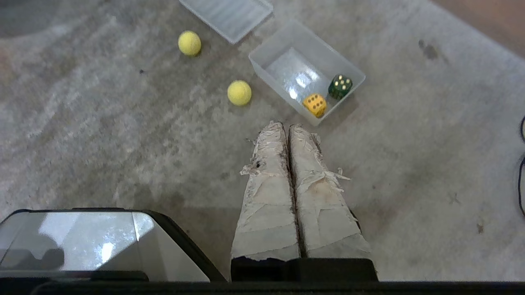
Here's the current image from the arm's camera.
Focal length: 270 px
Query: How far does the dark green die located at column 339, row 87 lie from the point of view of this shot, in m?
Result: 0.690 m
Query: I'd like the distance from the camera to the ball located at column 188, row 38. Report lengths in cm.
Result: 75.2 cm
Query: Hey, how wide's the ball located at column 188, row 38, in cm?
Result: 6.5 cm
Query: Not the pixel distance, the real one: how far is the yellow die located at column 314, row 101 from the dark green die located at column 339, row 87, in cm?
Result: 7.9 cm
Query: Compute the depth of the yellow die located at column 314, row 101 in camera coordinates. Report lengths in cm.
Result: 68.2 cm
